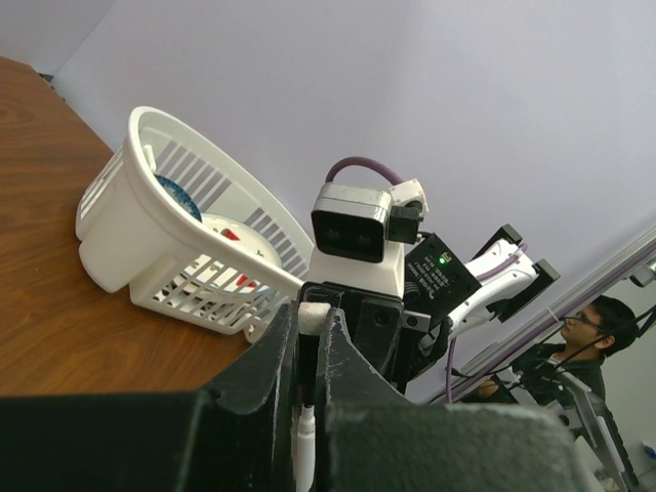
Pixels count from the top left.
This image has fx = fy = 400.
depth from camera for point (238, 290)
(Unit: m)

Looking through the camera, point (238, 290) is about 0.545 meters away.

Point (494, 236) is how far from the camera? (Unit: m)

The range from the camera to point (494, 236) is 0.515 meters.

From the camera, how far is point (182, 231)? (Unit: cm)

The distance between the lens and point (182, 231) is 43.4 centimeters.

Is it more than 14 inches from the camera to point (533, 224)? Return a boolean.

True

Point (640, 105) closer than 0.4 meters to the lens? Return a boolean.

False

